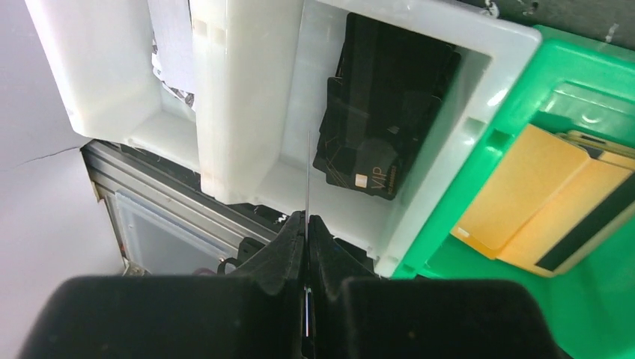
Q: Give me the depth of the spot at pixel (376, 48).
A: Close to 18.1cm.
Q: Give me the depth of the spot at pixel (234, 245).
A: Close to 38.9cm.
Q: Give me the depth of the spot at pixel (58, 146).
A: Close to 35.0cm.
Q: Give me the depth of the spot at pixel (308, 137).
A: Close to 24.3cm.
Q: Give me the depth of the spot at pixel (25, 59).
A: Close to 27.8cm.
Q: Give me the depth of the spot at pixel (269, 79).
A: Close to 18.9cm.
